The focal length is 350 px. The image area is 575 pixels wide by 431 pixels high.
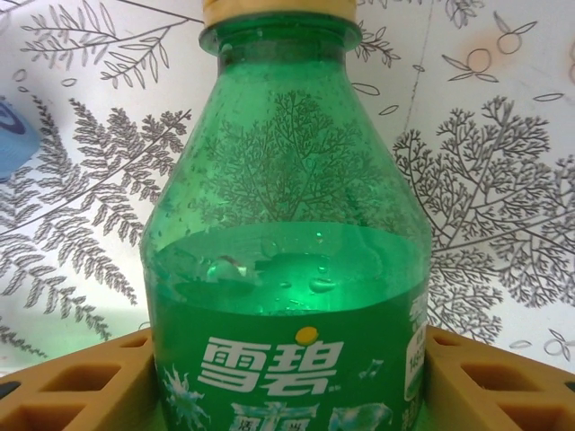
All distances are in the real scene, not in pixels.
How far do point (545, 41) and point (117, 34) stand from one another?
12.7cm

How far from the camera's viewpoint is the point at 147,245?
6.7cm

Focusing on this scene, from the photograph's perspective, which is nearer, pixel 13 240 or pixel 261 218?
pixel 261 218

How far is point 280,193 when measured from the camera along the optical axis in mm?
60

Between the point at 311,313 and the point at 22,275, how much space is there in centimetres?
12.8

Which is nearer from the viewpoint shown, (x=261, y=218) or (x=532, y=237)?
(x=261, y=218)

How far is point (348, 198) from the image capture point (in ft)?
0.203

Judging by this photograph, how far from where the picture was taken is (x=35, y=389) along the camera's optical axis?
0.062 meters

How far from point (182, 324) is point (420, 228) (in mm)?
48

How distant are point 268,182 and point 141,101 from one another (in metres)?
0.075

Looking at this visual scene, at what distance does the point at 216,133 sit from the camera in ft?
0.219

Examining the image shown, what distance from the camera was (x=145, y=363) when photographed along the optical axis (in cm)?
7.2

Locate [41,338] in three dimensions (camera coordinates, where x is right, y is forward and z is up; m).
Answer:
(-0.096, 0.137, -0.048)

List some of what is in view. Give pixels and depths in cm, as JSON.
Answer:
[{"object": "green bottle", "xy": [287, 268], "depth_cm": 5.7}]

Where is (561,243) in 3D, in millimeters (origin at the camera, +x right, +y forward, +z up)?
(87, 111, -9)

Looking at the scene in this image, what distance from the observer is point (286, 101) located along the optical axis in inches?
2.56

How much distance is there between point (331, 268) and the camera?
0.058m

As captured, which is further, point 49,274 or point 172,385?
point 49,274
